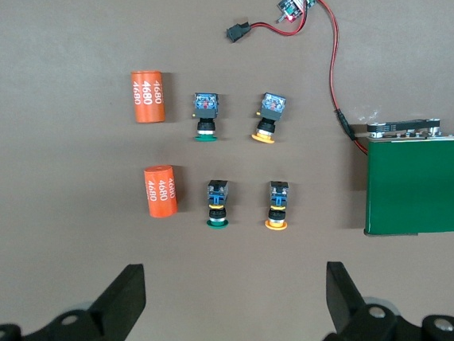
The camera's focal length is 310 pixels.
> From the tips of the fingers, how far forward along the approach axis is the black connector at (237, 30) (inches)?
About 13.3 in
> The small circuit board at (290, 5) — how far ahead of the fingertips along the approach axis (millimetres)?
About 336 mm
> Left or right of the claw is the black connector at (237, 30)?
Left
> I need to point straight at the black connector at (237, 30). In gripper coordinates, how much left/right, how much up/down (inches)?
0.8 in left and 8.8 in up
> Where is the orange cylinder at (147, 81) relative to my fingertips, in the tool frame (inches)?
6.2 in left, 5.7 in up and 12.7 in forward
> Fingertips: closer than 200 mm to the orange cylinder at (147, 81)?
No
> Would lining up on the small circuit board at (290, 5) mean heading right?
Yes
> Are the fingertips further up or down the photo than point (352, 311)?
Up
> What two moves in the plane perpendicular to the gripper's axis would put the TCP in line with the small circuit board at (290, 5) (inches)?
2.4 in right and 10.3 in up
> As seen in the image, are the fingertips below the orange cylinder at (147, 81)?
Yes
